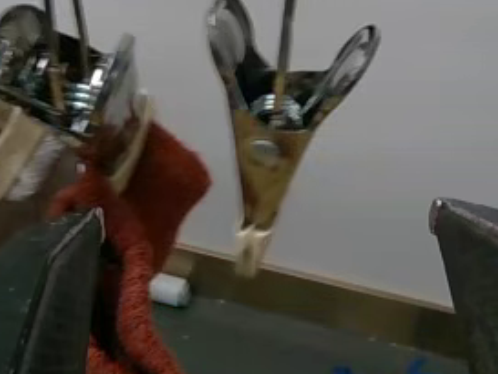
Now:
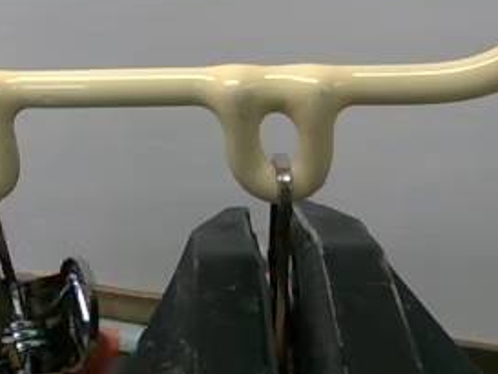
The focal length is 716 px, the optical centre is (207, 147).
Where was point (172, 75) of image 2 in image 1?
moved
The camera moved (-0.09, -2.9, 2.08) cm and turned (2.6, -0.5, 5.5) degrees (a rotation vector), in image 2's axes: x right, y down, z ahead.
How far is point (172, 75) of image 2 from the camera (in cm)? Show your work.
Same point in image 1: it moved, so can't triangulate
Depth by eye ~ 10.1 cm
